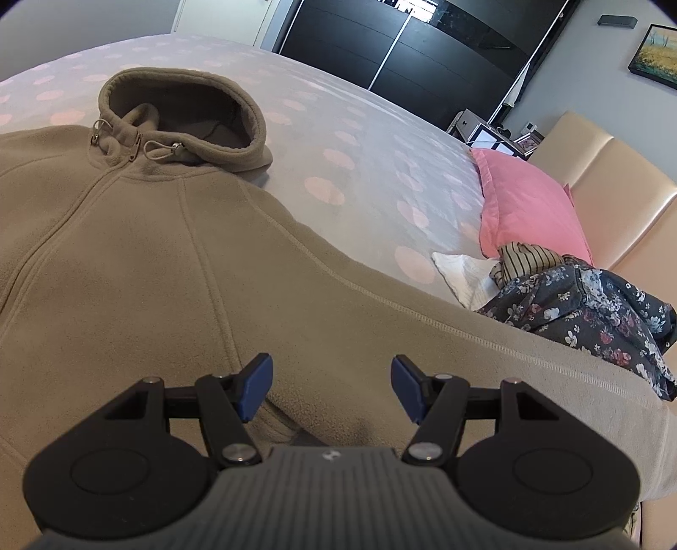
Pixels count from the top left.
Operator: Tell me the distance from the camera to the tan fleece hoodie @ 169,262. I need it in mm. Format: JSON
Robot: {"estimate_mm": 243}
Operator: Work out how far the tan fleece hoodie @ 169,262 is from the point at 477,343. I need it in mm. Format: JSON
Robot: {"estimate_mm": 280}
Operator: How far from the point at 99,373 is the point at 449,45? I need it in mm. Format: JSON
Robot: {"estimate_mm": 2428}
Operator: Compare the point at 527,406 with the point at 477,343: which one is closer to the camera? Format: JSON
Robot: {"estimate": "point at 527,406"}
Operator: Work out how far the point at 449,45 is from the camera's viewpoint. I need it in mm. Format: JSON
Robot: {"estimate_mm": 1613}
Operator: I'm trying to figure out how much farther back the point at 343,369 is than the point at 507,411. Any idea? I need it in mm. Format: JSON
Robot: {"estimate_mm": 164}
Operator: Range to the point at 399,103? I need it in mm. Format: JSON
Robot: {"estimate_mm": 1973}
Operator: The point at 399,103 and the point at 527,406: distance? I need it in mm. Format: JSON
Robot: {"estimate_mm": 2354}
